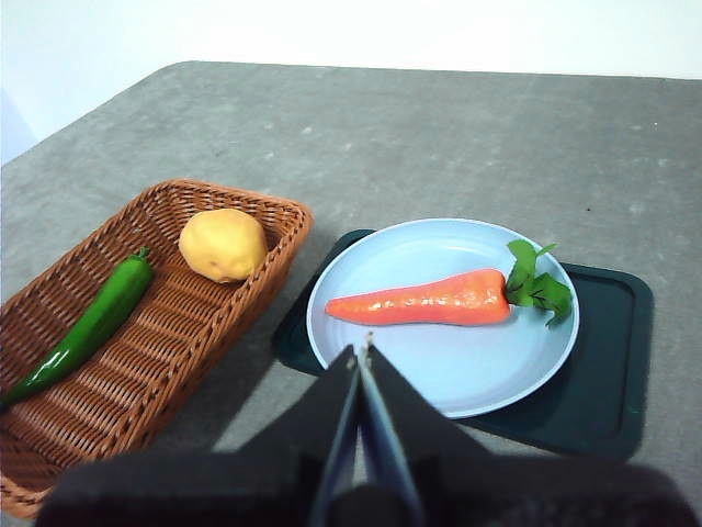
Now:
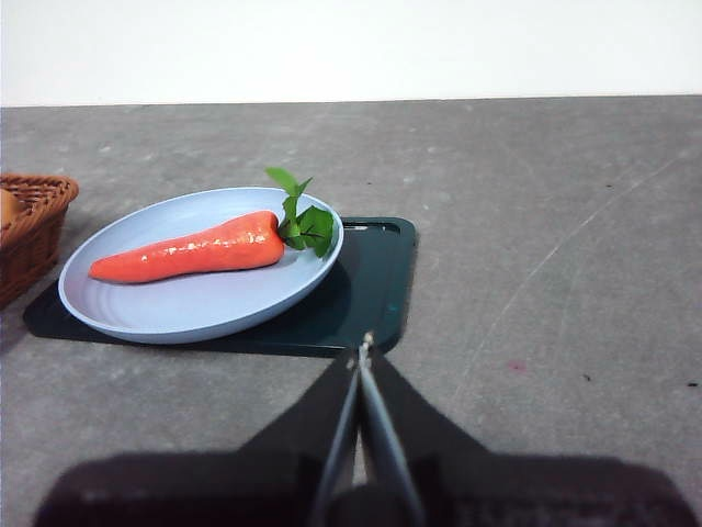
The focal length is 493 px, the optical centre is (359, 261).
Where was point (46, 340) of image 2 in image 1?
[293, 372]
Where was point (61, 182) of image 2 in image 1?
[298, 213]
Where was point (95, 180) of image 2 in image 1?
[304, 173]
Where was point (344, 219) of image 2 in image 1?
[568, 267]
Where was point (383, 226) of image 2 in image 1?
[613, 284]
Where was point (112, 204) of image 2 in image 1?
[324, 208]
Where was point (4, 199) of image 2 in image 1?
[253, 229]
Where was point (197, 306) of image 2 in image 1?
[426, 364]
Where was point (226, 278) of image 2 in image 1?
[449, 331]
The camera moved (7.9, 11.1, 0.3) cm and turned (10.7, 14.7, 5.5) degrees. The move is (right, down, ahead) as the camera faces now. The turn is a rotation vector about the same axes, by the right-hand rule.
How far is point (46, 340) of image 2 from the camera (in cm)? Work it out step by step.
Same point in image 1: (293, 372)
Lens distortion: small
With the camera's turn undone = (293, 372) rotated by (-10.7, -14.7, -5.5) degrees = (165, 500)
Shift in y = 500 - 340 = 160 px
Pixels from centre = 500 - 261 = 239 px
Depth = (focal length * move down - pixels from centre * move ahead) / shift = (493 * 11.1 - 239 * 0.3) / 160 = (5472.3 - 71.7) / 160 = 5400.6 / 160 = 33.8 cm
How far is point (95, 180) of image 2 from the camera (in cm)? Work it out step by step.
Same point in image 1: (304, 173)
Lens distortion: small
With the camera's turn undone = (304, 173) rotated by (-10.7, -14.7, -5.5) degrees = (167, 276)
Shift in y = 276 - 180 = 96 px
Pixels from centre = 276 - 261 = 15 px
Depth = (focal length * move down - pixels from centre * move ahead) / shift = (493 * 11.1 - 15 * 0.3) / 96 = (5472.3 - 4.5) / 96 = 5467.8 / 96 = 57.0 cm
